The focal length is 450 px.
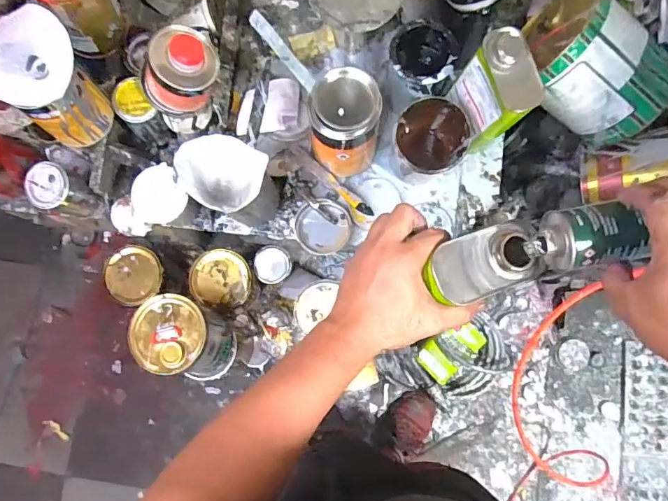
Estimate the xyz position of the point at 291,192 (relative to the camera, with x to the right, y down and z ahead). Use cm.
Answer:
(-8.0, -10.1, 82.1)

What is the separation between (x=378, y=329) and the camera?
401mm

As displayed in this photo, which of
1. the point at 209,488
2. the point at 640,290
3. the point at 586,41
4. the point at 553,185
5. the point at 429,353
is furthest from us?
the point at 429,353

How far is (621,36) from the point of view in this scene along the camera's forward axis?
725mm

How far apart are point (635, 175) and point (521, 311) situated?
2.038 feet

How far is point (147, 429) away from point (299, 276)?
26.65 inches

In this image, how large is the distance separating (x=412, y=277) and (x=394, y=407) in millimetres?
979

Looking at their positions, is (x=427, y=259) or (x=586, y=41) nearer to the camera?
(x=427, y=259)

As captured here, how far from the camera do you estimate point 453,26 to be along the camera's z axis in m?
0.718

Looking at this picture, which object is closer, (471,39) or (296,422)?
(296,422)

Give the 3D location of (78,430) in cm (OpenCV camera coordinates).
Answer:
(-80.6, 57.0, 134.0)

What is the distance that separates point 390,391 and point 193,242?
0.755 metres

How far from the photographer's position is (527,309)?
4.423ft

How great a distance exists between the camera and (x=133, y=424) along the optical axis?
4.496ft

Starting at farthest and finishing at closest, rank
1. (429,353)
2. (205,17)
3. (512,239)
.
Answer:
(429,353) → (205,17) → (512,239)

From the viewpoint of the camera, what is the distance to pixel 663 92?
0.767m

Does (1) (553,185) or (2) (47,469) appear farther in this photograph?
(2) (47,469)

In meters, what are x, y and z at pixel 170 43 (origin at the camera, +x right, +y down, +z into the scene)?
(-0.232, -0.286, 0.648)

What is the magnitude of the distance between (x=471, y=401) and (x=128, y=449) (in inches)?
41.81

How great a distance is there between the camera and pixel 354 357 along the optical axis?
15.56 inches

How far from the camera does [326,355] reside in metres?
0.391

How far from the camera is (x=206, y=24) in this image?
79.2 centimetres

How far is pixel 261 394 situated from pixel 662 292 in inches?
12.35
